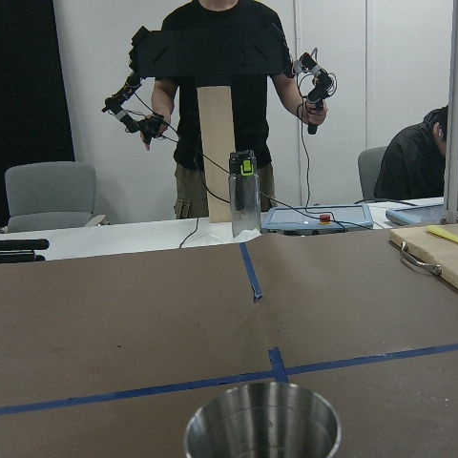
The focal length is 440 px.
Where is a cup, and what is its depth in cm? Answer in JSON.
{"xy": [269, 419], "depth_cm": 15.8}
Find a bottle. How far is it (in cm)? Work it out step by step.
Location: (243, 181)
Endpoints: (230, 194), (259, 192)
Size in the image = sqrt((259 - 230)^2 + (194 - 192)^2) = 29 px
Actual size ≈ 6.4 cm
Depth = focal length * actual size / size in the image = 440 * 6.4 / 29 = 97.1 cm
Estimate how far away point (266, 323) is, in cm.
46.0
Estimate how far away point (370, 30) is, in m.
2.574
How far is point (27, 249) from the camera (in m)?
0.971
